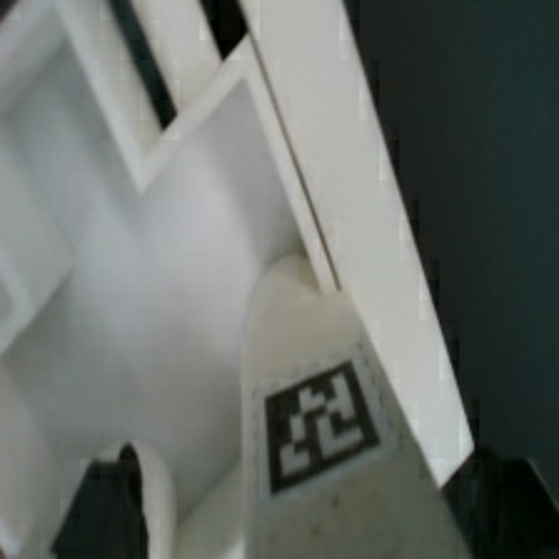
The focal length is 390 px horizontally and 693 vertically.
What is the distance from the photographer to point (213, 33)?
0.117 metres

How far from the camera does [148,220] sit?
12.2 centimetres

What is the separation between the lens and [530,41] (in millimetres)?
129

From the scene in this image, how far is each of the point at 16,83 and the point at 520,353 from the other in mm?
172

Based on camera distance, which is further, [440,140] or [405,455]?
[440,140]

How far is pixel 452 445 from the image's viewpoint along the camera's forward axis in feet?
0.384

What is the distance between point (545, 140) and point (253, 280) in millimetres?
103

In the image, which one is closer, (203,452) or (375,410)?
(375,410)

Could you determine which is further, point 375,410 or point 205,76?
point 205,76

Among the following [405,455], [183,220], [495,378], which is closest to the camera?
[405,455]

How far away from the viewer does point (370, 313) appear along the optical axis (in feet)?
0.353

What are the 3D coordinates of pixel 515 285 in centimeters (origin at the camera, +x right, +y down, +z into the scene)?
(8.4, 0.2, 14.4)

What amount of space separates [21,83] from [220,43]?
55 mm

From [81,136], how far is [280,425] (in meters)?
0.081

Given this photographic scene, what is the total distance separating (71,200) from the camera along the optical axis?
0.119 m

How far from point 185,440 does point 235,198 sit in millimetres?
50

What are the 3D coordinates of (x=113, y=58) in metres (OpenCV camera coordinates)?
(-0.043, -0.031, 0.100)

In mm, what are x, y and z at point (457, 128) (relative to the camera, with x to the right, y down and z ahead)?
(58, -27, 131)

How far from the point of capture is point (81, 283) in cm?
12.3

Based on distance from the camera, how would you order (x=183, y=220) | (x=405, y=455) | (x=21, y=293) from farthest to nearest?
(x=183, y=220) > (x=21, y=293) > (x=405, y=455)

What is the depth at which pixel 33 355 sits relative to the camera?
4.92 inches

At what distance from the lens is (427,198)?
0.134 metres

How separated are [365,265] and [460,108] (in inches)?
2.08
